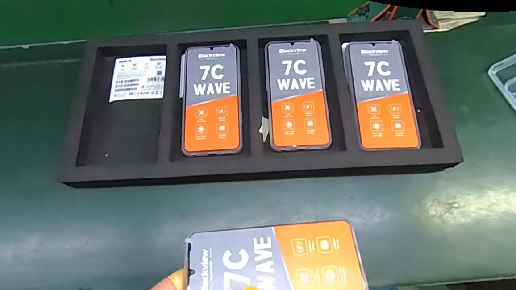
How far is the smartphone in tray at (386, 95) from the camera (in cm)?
40.8
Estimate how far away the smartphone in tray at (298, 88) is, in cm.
41.1
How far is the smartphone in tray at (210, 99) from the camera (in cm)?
41.3
